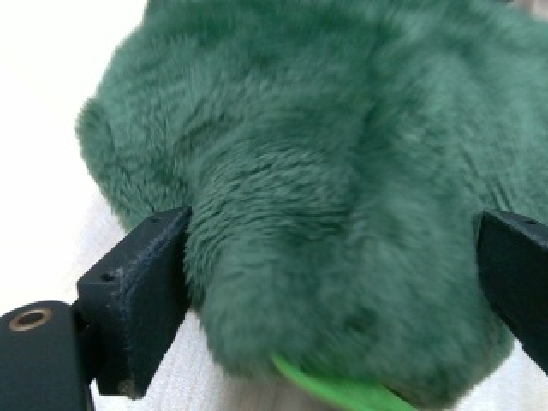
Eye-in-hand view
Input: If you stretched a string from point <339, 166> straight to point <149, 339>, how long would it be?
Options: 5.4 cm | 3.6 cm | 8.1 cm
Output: 5.4 cm
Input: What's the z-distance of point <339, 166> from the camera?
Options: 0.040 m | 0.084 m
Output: 0.084 m
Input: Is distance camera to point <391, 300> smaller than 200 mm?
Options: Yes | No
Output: Yes
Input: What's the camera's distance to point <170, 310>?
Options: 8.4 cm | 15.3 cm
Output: 8.4 cm
